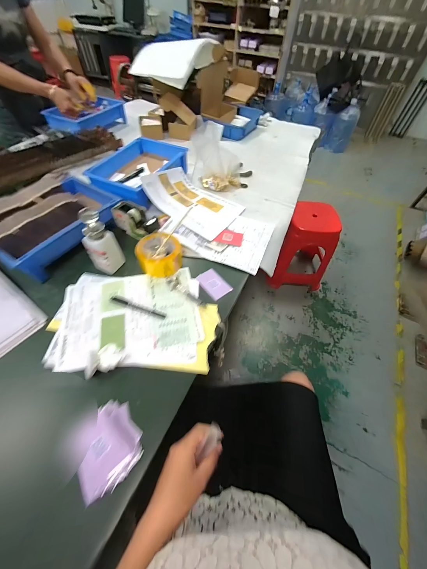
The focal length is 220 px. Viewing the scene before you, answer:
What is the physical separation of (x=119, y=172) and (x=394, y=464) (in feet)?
5.246

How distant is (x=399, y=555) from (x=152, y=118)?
1.954 meters

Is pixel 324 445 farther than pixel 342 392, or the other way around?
pixel 342 392

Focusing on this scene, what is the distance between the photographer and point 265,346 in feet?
4.028

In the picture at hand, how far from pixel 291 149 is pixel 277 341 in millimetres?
969

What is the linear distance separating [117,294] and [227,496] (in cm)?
46.5

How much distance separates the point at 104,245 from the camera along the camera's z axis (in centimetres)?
50.8

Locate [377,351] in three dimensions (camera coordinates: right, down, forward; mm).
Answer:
(896, 368, 1207)

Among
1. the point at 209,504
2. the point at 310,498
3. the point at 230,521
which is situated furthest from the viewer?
the point at 310,498

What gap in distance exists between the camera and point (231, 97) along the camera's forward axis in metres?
1.266

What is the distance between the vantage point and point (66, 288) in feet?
1.753

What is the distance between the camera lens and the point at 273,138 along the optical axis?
1060 millimetres

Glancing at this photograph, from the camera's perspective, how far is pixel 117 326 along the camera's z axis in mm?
482

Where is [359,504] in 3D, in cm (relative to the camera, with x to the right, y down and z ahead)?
(56.3, 85.4, 85.4)

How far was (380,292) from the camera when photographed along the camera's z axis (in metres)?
1.355

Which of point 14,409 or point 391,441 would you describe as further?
point 391,441

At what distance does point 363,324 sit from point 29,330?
4.998 feet

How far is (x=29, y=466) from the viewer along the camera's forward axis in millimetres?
522

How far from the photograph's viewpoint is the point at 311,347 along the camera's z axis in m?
1.212

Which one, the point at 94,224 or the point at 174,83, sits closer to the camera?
the point at 94,224

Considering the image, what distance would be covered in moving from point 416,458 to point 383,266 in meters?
1.101

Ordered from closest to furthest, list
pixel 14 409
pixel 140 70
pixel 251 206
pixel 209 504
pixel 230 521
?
pixel 230 521 → pixel 209 504 → pixel 14 409 → pixel 251 206 → pixel 140 70

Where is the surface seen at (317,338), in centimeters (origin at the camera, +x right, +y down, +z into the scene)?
(58.5, 30.4, 124.5)
